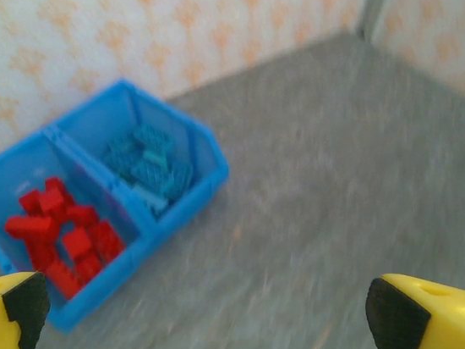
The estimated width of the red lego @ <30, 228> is 3 cm.
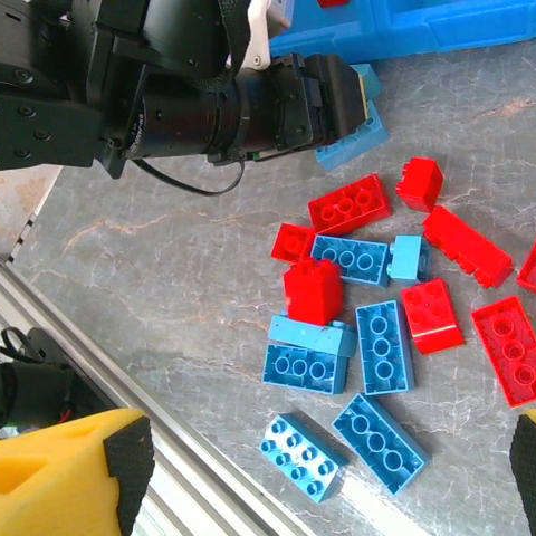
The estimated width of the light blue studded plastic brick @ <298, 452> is 4 cm.
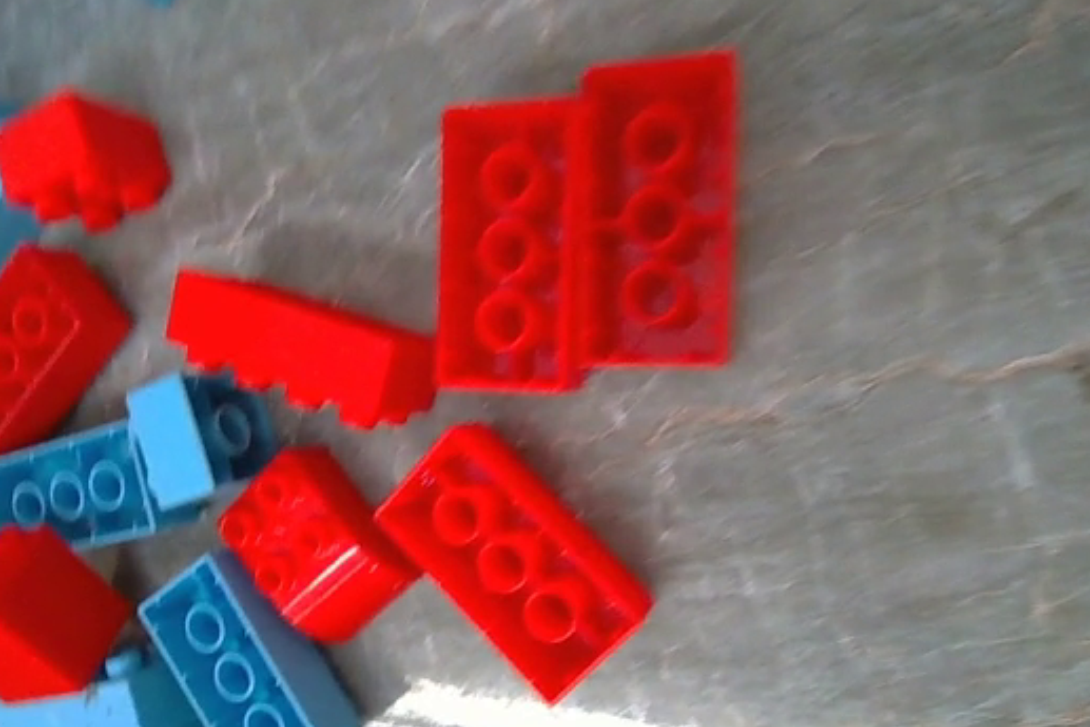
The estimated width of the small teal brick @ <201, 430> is 4 cm.
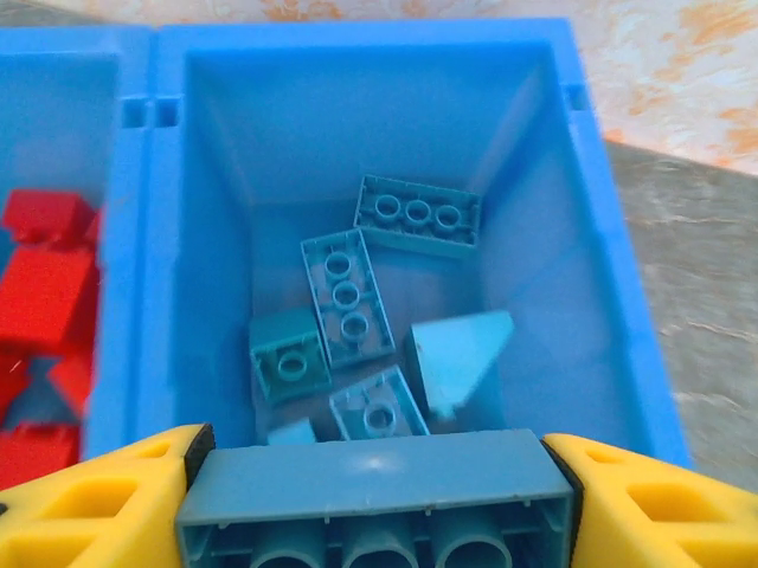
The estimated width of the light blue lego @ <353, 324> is 3 cm.
